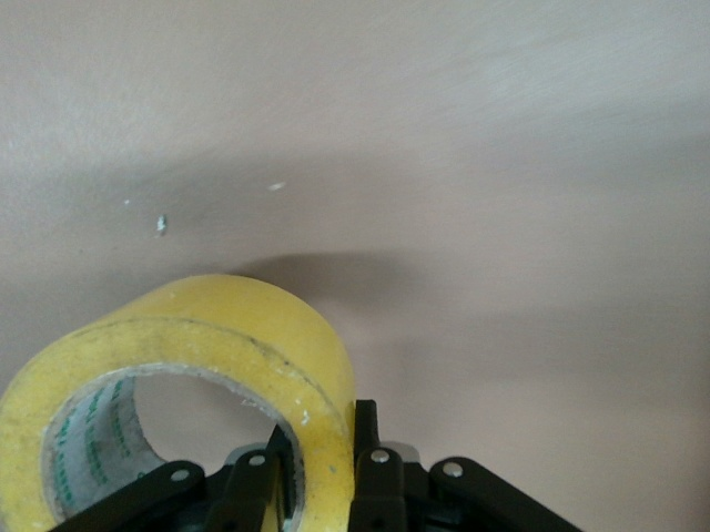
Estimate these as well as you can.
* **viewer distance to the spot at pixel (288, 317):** 140 mm
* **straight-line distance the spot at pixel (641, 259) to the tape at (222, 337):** 178 mm
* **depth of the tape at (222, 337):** 114 mm
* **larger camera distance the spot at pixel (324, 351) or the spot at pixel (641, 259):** the spot at pixel (641, 259)
